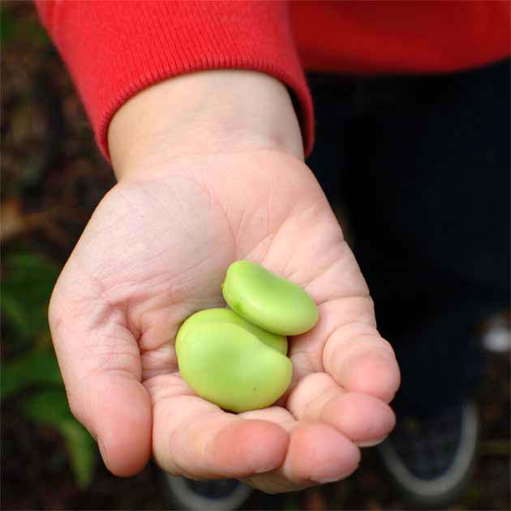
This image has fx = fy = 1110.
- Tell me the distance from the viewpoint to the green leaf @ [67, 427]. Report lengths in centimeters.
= 49.5
